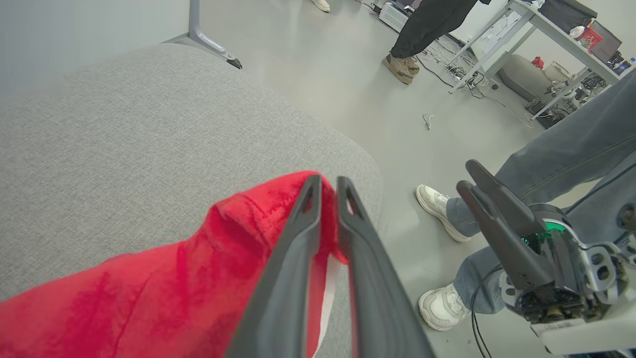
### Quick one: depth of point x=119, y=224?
Approximately 21.4 cm.

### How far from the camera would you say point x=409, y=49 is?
Approximately 152.6 cm.

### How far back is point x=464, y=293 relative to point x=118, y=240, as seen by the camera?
Approximately 46.6 cm.

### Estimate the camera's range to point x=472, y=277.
Approximately 66.1 cm.

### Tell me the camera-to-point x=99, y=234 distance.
Approximately 20.3 cm.

